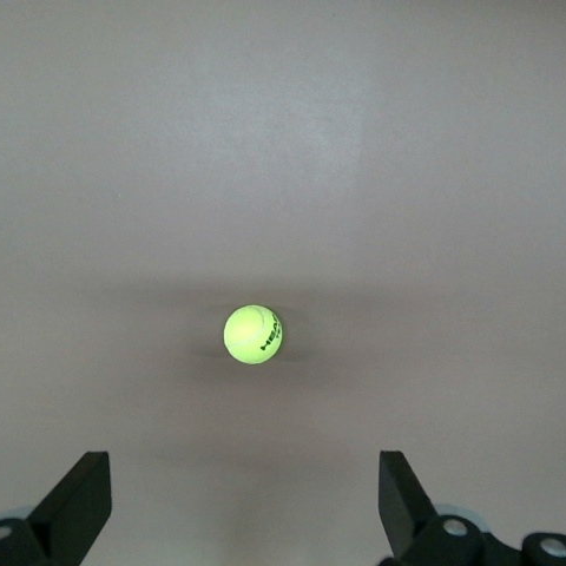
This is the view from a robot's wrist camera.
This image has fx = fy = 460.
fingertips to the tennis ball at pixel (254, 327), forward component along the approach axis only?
That'd be 32.1 centimetres.
